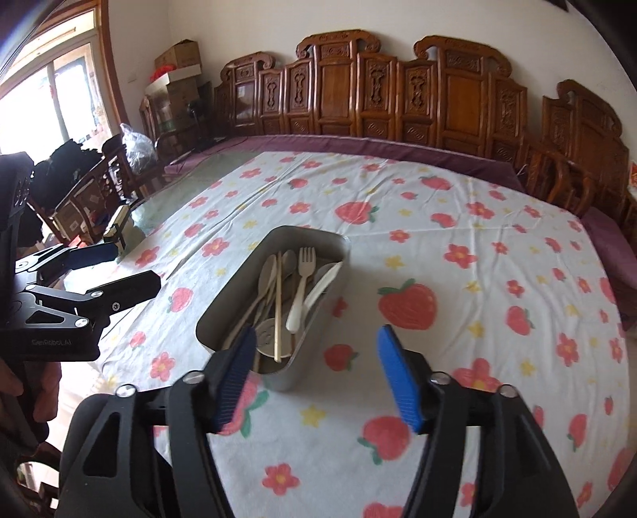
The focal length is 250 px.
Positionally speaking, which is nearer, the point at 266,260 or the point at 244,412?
the point at 244,412

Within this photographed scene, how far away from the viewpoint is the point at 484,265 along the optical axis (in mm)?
327

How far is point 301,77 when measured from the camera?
115.8cm

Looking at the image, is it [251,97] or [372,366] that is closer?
[372,366]

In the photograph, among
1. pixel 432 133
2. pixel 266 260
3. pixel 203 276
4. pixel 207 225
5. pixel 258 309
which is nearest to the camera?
pixel 258 309

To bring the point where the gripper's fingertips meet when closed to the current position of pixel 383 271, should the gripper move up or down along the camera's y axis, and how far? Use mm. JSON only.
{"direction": "up", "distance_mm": 33}

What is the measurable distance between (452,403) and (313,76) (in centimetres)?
158.5

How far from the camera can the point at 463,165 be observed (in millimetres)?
861

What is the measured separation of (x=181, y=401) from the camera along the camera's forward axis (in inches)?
2.39

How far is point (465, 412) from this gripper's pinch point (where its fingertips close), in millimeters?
86

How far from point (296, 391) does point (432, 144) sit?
1.27 metres

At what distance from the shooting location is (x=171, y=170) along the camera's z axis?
131.1 cm

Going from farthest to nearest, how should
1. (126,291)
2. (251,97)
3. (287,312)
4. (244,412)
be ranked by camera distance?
(251,97) → (287,312) → (244,412) → (126,291)

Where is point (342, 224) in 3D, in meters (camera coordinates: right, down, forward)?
(0.047, -0.080, 0.436)

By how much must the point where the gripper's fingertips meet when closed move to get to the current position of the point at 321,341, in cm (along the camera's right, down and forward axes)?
(0.4, 4.8, 15.0)

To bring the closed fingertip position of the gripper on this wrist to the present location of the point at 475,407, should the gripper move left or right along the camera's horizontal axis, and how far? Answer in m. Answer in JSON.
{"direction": "right", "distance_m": 0.054}

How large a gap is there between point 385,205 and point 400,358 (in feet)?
1.39

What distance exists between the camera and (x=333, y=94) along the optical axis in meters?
1.14

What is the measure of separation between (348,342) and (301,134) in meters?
1.41

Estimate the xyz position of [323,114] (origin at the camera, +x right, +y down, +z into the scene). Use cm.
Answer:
(3.7, -90.4, 123.5)

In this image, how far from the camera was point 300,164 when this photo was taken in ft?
2.19

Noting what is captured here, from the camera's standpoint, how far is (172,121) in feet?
4.50

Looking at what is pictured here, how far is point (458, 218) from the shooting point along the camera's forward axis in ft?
1.38

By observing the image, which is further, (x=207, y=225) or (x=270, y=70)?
(x=270, y=70)

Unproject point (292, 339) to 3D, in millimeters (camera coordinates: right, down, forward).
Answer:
(-27, 76, 256)

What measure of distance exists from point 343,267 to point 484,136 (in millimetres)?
1175

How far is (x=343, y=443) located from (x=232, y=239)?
0.38 metres
